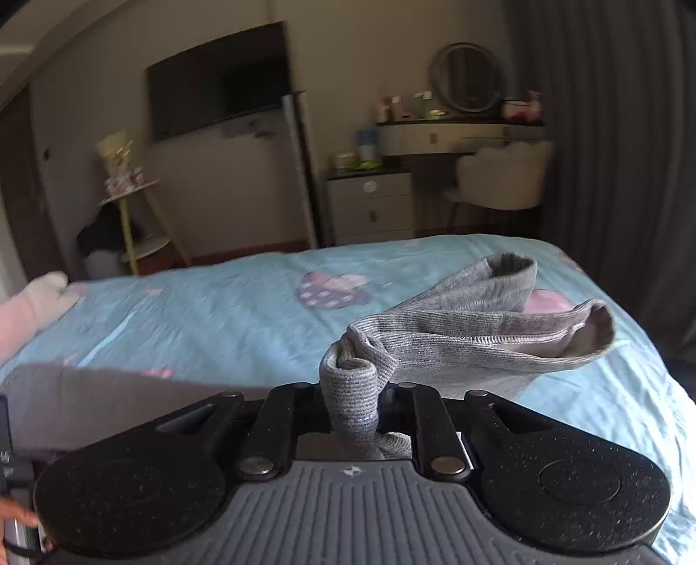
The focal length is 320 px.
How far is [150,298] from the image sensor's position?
1.951 feet

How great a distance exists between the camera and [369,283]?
534 mm

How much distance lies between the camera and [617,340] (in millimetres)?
327

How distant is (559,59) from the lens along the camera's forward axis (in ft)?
3.055

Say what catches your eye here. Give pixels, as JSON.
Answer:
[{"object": "pants", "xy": [457, 330]}]

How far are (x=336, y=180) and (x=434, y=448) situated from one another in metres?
1.462

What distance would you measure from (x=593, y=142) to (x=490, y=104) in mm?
725

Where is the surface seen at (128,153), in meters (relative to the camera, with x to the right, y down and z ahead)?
(-1.354, -0.865, 1.490)

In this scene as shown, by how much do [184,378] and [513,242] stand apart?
62.2cm

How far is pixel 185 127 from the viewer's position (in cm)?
157.3

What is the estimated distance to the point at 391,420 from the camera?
0.098 metres

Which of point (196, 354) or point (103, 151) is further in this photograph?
point (103, 151)

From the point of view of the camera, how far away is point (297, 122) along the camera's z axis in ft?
4.697

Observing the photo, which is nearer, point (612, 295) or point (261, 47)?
point (612, 295)

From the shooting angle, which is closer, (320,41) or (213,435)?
(213,435)

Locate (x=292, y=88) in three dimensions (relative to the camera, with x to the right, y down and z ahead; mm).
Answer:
(-326, -1126, 1495)

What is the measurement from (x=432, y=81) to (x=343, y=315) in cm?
160.1

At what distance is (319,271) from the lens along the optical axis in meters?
0.586
